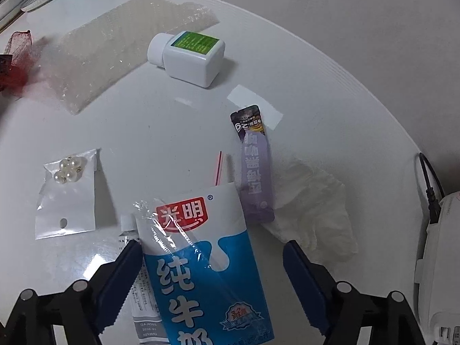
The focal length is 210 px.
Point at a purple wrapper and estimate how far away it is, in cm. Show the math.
Position in the image: (255, 168)
Opposite edges: (240, 166), (270, 163)
Apparent size = sqrt((270 - 240)^2 + (166 - 163)^2) = 30 px
Real size ≈ 2.5 cm
Depth = focal length * real size / apparent size = 210 * 2.5 / 30 = 17.5 cm
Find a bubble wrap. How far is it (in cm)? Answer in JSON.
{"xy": [128, 46], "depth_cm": 19.7}
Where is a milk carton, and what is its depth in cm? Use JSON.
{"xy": [206, 270], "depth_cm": 11.5}
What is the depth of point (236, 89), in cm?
19.2
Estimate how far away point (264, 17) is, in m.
0.232
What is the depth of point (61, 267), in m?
0.138
